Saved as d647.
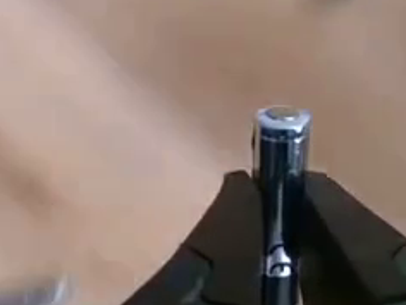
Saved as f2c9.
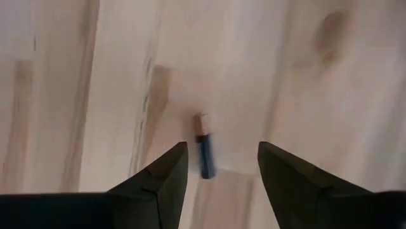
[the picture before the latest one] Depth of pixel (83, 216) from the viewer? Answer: It's about 205 mm away.
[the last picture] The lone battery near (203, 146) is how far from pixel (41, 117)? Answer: Just about 129 mm.
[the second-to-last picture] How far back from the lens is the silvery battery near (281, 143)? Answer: 92 mm, roughly.
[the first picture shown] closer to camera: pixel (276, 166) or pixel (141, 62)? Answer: Pixel (276, 166) sits closer.
